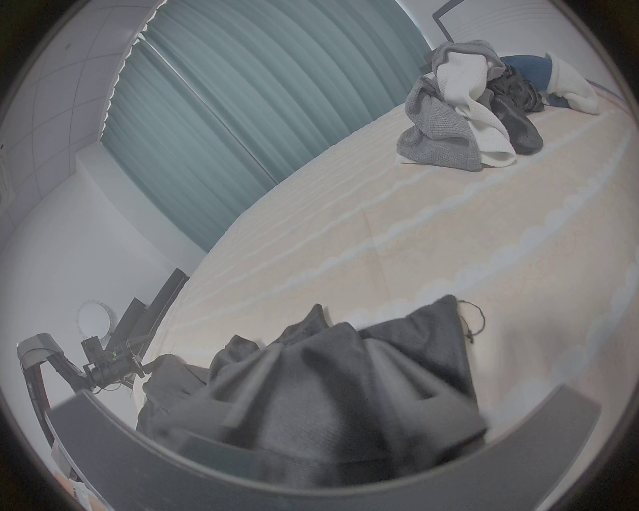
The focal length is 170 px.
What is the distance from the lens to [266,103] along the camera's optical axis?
41.44 inches

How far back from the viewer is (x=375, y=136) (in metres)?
0.492

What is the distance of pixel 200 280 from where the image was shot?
638 mm

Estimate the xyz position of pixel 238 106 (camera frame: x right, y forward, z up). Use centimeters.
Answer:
(-65.9, 105.4, 122.6)

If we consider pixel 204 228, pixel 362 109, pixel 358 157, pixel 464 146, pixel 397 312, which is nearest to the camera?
pixel 397 312

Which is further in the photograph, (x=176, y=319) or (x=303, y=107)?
(x=303, y=107)

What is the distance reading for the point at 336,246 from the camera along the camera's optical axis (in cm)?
20.1

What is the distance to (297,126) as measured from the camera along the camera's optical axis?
1176mm

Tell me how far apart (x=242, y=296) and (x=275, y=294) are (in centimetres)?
9.1

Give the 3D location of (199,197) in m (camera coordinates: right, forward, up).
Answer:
(-1.360, 1.669, 0.662)

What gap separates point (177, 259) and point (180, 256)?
2.27 inches

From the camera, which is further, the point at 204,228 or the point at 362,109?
the point at 204,228

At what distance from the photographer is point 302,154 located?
1331 millimetres

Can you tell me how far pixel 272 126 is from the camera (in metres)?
1.179

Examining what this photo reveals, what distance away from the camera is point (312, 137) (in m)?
1.226

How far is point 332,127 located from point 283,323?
1.463 m

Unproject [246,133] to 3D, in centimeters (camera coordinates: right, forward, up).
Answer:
(-62.6, 121.9, 104.7)

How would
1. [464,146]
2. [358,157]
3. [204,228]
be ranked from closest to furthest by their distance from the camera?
[464,146], [358,157], [204,228]

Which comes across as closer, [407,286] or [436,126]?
[407,286]

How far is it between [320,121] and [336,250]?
139.8cm

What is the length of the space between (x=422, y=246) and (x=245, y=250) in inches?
17.24

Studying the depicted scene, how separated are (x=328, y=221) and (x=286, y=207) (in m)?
0.275

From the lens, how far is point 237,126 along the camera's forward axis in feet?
3.854
